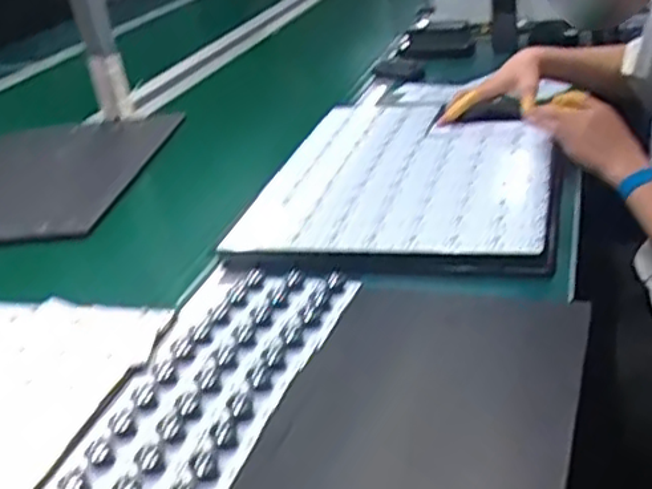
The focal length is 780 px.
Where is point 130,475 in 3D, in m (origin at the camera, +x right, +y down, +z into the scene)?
(-0.141, 0.167, 0.574)

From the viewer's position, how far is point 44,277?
108.7 centimetres

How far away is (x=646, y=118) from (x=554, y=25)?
0.425m

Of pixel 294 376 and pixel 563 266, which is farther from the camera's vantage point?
pixel 563 266

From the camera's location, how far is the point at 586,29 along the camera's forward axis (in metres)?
1.156

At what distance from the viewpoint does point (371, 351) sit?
0.663m

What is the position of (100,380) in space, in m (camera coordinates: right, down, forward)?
(-0.198, 0.120, 0.700)

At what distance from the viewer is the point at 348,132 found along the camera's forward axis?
1.091m

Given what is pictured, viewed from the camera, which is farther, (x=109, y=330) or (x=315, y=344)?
(x=109, y=330)

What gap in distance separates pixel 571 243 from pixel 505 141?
25.4 cm

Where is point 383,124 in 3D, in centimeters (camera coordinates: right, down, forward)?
(8.6, -18.0, 117.0)

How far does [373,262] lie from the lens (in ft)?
2.656

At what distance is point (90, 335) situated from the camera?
768mm

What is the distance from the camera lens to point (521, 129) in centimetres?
100.9

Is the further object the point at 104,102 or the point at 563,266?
the point at 104,102

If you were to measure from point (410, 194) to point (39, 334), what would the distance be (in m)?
0.422

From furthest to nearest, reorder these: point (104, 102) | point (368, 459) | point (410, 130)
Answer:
point (104, 102) > point (410, 130) > point (368, 459)

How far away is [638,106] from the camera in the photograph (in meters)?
1.015

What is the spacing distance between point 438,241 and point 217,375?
27.1 cm

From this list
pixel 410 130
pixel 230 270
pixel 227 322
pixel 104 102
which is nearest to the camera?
pixel 227 322

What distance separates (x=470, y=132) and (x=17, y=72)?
1440mm

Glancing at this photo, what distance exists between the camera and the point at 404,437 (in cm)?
65.3

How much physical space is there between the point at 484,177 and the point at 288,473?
0.445m
